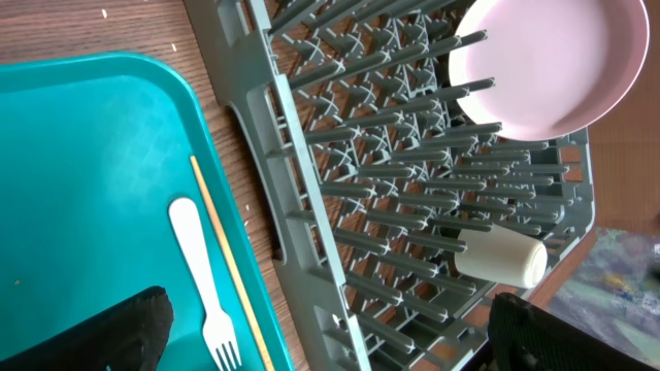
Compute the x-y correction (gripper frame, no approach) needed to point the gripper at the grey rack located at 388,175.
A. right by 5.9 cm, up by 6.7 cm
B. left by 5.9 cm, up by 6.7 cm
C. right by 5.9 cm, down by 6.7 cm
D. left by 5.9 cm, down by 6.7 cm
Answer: C. right by 5.9 cm, down by 6.7 cm
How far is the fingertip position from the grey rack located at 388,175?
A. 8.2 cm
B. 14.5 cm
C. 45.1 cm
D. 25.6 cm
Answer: D. 25.6 cm
